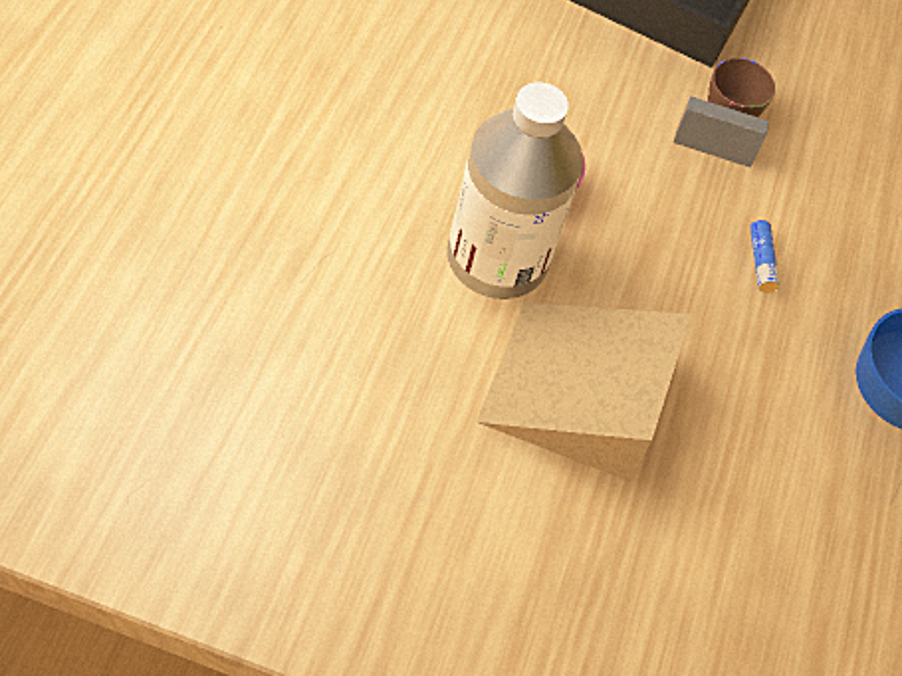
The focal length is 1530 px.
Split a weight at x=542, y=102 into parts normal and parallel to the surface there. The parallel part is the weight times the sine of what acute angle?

0 degrees

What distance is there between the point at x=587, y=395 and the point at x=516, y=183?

5.3 in

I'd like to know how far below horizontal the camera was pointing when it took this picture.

58 degrees

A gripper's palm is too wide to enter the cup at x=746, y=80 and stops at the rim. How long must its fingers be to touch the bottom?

1.3 in

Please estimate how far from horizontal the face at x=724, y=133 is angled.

89 degrees

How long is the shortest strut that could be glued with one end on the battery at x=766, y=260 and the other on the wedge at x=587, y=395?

3.3 in

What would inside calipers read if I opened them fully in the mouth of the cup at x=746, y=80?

1.7 in

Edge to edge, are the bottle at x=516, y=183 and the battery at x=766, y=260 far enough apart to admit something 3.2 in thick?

yes

